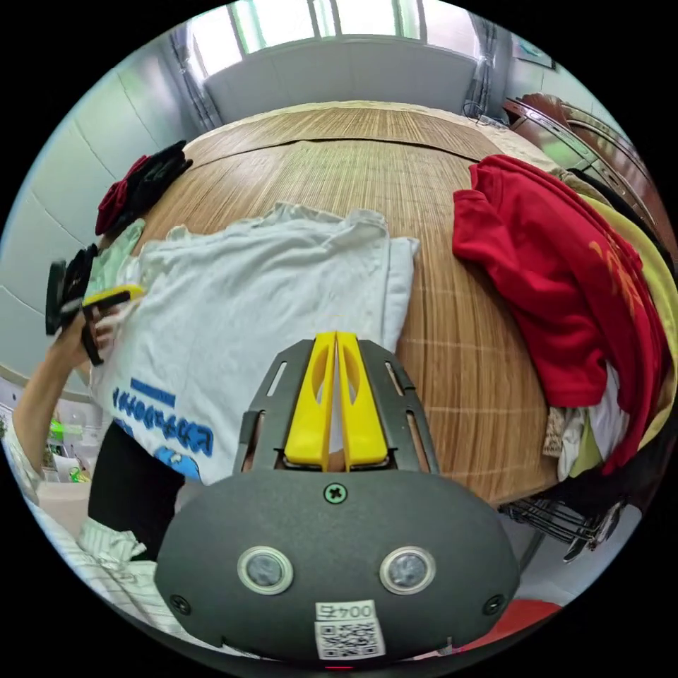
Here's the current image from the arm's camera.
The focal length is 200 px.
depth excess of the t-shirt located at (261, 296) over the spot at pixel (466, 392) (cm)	5.6
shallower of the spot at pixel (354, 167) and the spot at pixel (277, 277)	spot at pixel (277, 277)
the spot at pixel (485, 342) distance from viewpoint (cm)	25.6
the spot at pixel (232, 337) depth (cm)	27.7
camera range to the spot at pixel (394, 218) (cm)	34.6
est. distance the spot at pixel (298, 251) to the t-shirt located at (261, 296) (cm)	9.6
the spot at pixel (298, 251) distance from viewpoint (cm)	30.2
